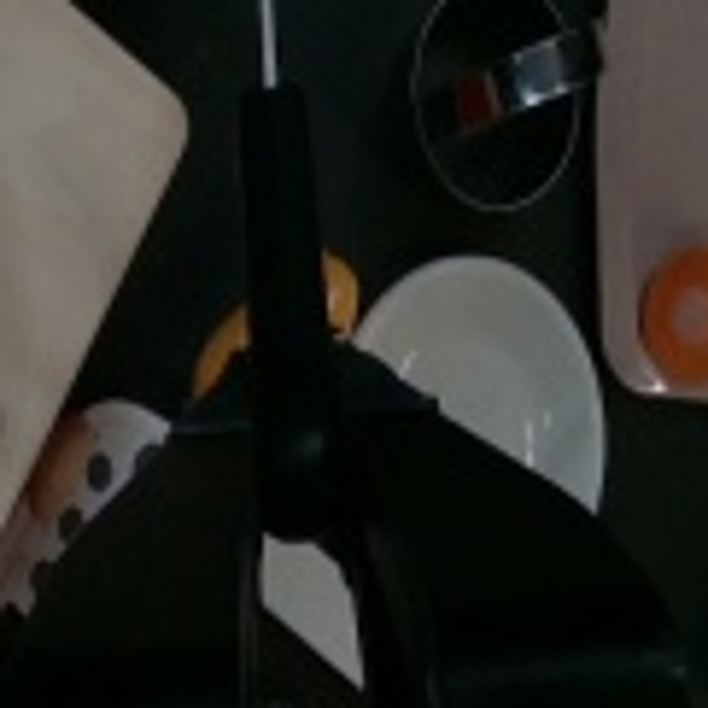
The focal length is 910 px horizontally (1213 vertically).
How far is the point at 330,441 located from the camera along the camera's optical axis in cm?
11.1

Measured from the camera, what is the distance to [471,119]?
0.262 metres

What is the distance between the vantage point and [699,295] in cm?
32.9

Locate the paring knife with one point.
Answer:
(266, 55)

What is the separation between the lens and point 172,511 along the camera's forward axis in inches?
3.71

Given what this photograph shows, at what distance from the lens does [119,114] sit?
0.190 meters

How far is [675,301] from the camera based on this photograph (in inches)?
13.11

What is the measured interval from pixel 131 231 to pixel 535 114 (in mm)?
168

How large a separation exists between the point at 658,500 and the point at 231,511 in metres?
0.289

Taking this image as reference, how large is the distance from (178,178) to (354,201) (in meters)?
0.061

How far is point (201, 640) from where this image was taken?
0.249 ft

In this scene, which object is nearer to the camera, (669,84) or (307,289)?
(307,289)

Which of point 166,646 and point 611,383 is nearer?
point 166,646

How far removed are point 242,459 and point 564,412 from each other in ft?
0.813

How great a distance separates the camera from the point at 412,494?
0.096 meters

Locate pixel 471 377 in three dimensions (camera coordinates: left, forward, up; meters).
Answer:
(-0.040, 0.331, -0.006)

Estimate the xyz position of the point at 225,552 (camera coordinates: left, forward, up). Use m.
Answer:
(0.012, 0.088, -0.014)

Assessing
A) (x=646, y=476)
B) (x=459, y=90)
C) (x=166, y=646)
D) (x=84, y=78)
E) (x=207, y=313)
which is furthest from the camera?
(x=646, y=476)
